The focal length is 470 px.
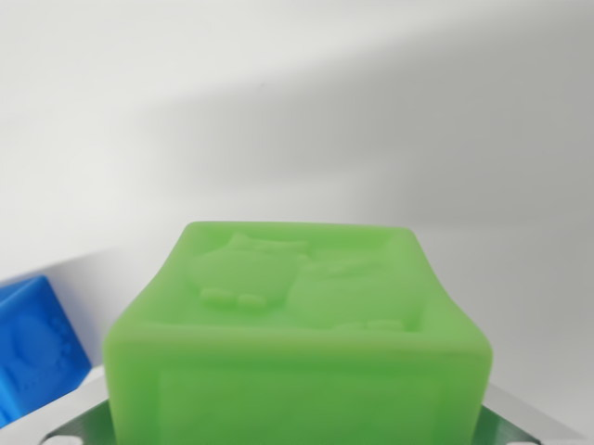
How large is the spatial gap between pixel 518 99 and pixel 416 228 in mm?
67

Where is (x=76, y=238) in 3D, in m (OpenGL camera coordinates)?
(-0.103, -0.007, -0.215)

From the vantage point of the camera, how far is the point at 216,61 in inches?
7.57

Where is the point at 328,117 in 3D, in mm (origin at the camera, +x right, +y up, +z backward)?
(10, 45, -198)

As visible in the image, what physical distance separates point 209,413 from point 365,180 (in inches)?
5.80

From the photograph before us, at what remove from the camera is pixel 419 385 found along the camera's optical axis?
0.071 meters

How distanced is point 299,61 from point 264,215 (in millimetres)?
67

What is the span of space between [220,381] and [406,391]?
2.8 cm

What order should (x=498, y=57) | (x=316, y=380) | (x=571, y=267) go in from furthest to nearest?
(x=571, y=267)
(x=498, y=57)
(x=316, y=380)

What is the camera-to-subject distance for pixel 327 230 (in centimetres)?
9.9

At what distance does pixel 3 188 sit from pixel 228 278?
0.176 m

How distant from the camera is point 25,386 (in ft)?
0.620

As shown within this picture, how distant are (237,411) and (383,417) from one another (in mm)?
23

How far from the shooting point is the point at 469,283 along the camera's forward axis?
219 mm

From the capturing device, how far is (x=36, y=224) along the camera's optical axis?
213mm

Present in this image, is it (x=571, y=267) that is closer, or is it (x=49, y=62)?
(x=49, y=62)

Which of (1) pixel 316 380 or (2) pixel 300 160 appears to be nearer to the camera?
(1) pixel 316 380

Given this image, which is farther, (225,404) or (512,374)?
(512,374)

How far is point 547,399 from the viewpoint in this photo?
237 mm

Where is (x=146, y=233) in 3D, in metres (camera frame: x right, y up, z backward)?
(-0.072, -0.004, -0.214)

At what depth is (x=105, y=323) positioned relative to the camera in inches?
8.94

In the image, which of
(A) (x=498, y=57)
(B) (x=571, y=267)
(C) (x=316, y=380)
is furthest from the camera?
(B) (x=571, y=267)

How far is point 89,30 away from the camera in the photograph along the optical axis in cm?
18.9
